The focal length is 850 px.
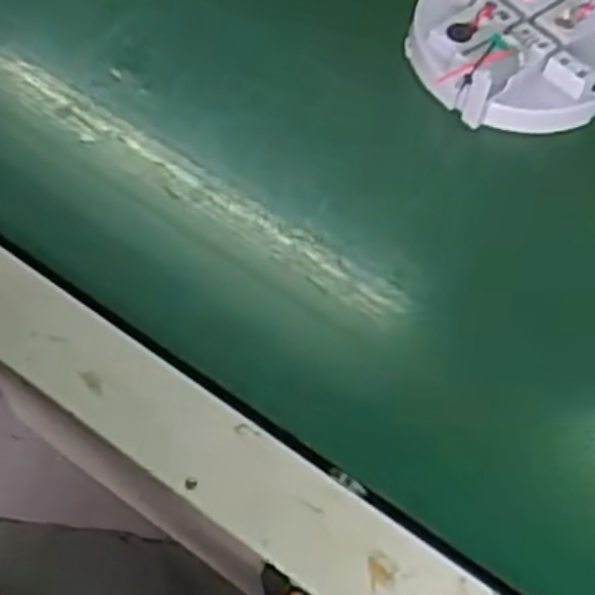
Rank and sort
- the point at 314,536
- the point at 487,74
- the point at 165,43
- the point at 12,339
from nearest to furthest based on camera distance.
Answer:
the point at 314,536 < the point at 12,339 < the point at 487,74 < the point at 165,43

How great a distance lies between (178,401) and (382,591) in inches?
3.99

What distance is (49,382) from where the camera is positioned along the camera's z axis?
31.7 cm

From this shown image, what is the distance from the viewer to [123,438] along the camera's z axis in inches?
12.16

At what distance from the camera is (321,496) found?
0.302 m

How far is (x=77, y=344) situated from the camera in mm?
328

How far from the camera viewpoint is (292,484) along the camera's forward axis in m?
0.303

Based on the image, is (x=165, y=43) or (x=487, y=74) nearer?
(x=487, y=74)

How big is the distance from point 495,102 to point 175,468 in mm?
225

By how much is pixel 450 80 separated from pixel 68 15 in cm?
69.9

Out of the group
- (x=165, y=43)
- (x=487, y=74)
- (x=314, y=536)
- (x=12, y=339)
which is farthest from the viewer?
(x=165, y=43)

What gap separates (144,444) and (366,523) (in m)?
0.086

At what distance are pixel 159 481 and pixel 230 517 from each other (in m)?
0.029

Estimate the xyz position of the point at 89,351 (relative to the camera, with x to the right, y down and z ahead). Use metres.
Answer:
(-0.081, 0.021, 0.327)

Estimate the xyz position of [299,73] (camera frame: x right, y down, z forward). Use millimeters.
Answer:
(0, -215, 868)

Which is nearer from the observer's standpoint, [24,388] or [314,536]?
[314,536]

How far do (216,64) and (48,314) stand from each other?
63.6 cm

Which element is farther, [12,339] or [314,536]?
[12,339]

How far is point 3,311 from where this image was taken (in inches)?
13.00

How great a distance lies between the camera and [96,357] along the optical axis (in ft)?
1.065

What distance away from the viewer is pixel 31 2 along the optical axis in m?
1.006

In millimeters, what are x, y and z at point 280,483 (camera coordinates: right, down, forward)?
(-6, 67, 302)

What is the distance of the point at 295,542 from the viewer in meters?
0.292
